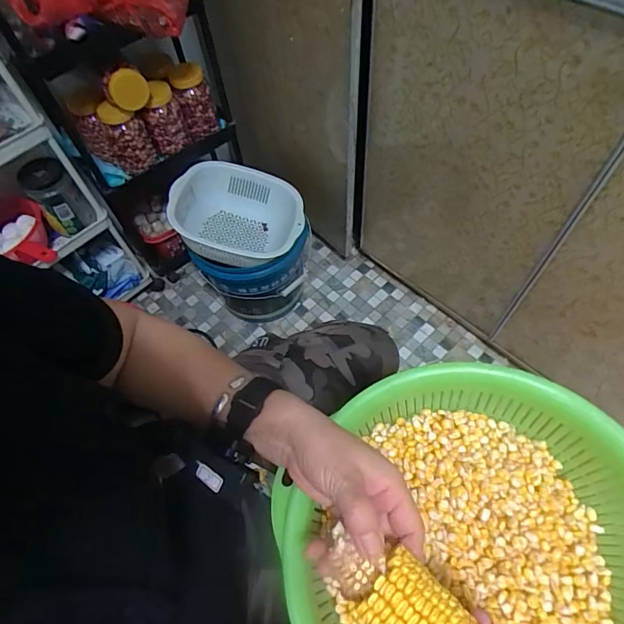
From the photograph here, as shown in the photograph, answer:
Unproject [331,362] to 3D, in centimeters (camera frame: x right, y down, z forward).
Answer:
(2.5, 6.7, 57.4)

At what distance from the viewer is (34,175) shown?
84.5 centimetres

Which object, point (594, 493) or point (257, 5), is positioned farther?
point (257, 5)

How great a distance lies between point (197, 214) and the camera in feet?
3.358

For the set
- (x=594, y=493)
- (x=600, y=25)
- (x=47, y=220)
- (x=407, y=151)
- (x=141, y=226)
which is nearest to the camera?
(x=594, y=493)

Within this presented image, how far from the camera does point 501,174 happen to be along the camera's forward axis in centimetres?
68.8

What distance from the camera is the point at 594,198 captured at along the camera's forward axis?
1.983ft

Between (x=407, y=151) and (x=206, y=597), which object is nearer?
(x=206, y=597)

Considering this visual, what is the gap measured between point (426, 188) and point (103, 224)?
27.31 inches

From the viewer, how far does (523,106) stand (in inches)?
23.55

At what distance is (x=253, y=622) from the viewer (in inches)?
16.84

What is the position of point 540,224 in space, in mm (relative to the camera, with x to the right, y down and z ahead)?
(365, -139, 697)

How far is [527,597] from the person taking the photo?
1.221 ft

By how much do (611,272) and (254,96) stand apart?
0.887 m

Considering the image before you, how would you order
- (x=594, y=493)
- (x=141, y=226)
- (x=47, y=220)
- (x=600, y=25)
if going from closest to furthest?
1. (x=594, y=493)
2. (x=600, y=25)
3. (x=47, y=220)
4. (x=141, y=226)

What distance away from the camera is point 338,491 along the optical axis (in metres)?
0.305

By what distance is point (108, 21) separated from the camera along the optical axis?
71.9 cm

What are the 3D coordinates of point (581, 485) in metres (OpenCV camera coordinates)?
(0.254, 0.163, 0.408)

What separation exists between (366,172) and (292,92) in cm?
25.8

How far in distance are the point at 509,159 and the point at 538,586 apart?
557 millimetres

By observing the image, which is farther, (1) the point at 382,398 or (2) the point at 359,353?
(2) the point at 359,353

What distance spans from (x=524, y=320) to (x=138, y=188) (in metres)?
1.001

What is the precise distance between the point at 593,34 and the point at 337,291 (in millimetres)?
763
